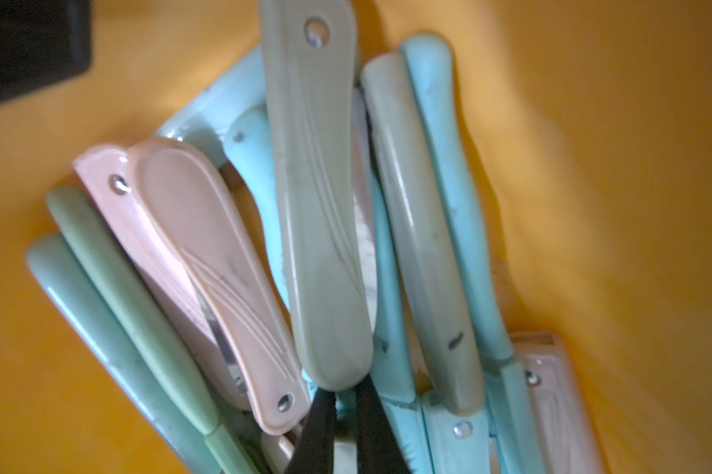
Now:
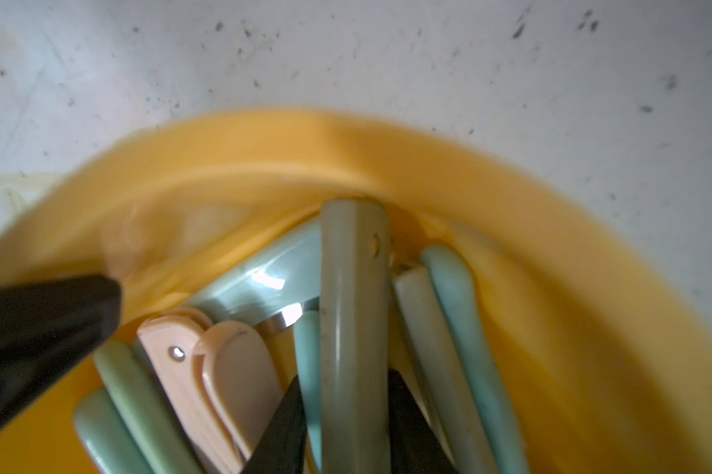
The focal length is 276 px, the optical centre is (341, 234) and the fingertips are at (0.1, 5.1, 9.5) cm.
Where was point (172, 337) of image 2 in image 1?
[110, 165]
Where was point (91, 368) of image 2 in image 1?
[43, 213]
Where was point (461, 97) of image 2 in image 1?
out of view
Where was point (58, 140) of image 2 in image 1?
out of view
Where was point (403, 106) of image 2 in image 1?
out of view
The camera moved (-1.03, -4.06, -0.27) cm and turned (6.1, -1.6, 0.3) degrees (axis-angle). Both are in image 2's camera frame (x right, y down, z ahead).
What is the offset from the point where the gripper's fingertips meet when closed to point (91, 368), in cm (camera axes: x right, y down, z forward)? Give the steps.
Same point in image 1: (43, 213)
Lens distortion: small
With the camera's turn undone = (43, 213) rotated by (-6.1, 1.6, -0.3) degrees = (60, 244)
Shift in y = 244 - 368 = -124 px
Pixels from centre = 244 - 234 = 10 px
Depth = (focal length * move down - pixels from centre * move ahead) / shift = (276 * (-4.06) - 10 * (-0.27)) / (-124) = (-1120.56 - (-2.7)) / (-124) = -1117.86 / (-124) = 9.0 cm
Right of the camera: about -8.2 cm
Down from the camera: about 4.1 cm
Offset = (right, down, depth) - fingertips = (-8.2, 4.1, 9.0) - (0.1, 5.1, 9.5) = (-8.3, -1.0, -0.5) cm
Between the fingers? no
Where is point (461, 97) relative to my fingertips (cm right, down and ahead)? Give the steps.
Same point in image 1: out of view, so can't triangulate
Depth by eye: about 8.1 cm
Right of the camera: about 3.5 cm
Down from the camera: about -3.7 cm
Offset = (right, down, depth) - fingertips = (3.5, -3.7, 8.1) - (0.1, 5.1, 9.5) = (3.4, -8.8, -1.4) cm
Between the fingers? no
